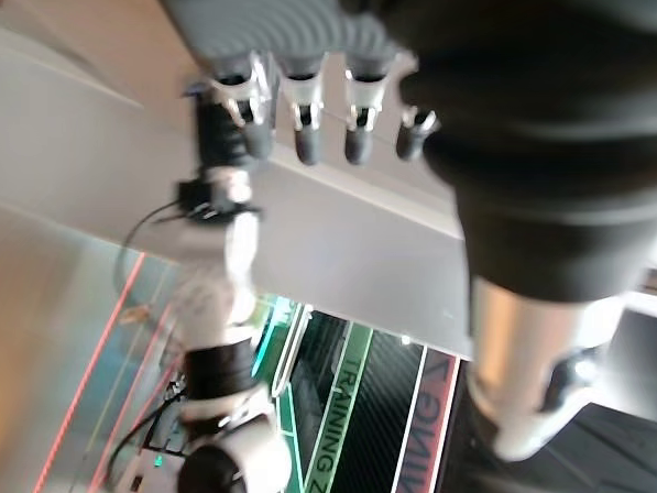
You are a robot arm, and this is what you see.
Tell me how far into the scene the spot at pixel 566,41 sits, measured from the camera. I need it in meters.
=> ~0.044 meters.
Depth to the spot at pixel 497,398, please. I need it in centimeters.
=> ~10.6 centimeters.
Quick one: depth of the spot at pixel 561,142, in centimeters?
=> ~5.2 centimeters.
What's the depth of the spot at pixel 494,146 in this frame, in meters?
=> ~0.059 meters.
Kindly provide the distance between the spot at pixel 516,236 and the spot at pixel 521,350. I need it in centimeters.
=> ~3.9 centimeters.
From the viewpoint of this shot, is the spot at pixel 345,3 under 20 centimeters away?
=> Yes.
